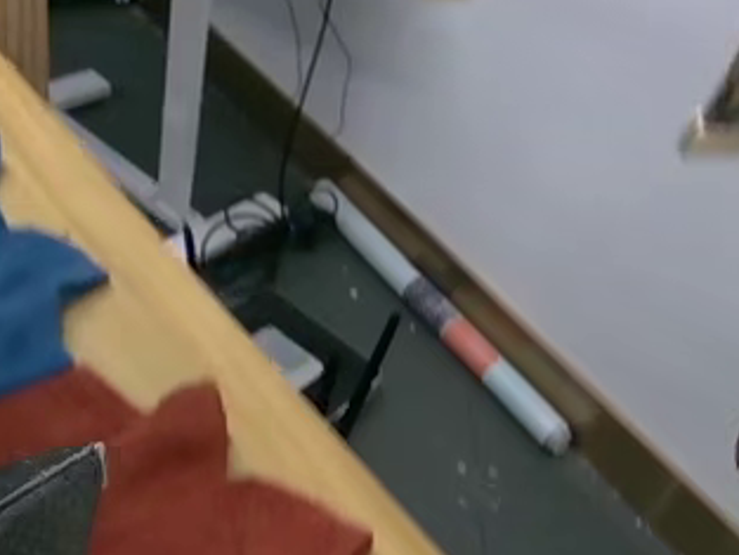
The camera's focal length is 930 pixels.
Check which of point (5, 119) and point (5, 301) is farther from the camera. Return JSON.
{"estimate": "point (5, 119)"}
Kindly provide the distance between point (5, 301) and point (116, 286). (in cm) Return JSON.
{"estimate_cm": 5.1}
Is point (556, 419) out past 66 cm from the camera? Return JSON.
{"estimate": true}
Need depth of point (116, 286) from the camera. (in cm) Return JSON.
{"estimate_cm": 43.1}
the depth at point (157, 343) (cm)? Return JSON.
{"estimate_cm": 40.9}
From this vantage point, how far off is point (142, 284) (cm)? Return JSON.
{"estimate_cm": 43.4}
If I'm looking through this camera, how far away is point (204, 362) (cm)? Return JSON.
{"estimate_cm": 40.7}
